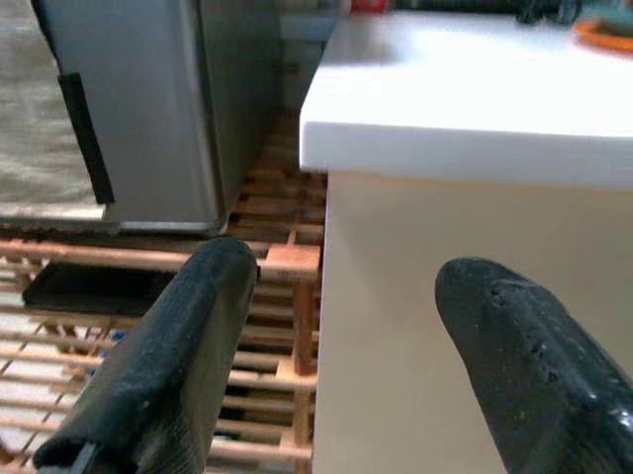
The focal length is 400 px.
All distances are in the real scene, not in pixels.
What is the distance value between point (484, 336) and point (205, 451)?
0.057 meters

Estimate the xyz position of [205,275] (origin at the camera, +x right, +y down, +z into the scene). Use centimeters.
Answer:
(-2.1, 0.8, 7.7)

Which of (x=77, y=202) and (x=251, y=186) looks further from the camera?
(x=251, y=186)

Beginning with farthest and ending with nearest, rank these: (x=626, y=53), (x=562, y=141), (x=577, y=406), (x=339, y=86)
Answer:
(x=626, y=53), (x=339, y=86), (x=562, y=141), (x=577, y=406)

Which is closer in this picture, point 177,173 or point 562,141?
point 562,141

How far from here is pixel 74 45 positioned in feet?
1.036

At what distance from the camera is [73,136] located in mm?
357

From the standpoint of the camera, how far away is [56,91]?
33.5 cm

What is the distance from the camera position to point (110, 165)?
1.220 feet

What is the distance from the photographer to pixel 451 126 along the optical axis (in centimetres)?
25.7

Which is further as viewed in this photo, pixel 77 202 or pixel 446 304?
pixel 77 202

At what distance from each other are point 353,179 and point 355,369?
0.223 metres

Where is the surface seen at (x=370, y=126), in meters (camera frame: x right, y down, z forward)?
(0.035, -0.069, 0.260)

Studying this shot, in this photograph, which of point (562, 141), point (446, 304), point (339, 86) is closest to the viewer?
point (446, 304)

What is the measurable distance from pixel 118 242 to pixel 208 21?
238mm

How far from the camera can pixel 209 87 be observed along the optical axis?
0.363 m

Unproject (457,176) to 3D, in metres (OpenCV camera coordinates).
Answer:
(0.096, -0.039, 0.272)

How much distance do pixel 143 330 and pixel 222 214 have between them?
1.196ft

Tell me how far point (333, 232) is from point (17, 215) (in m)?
0.333

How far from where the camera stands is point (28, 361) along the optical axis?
60.1 centimetres

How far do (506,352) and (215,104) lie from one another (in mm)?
364

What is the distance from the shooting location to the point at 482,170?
0.269 meters

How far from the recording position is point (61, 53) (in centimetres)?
31.9
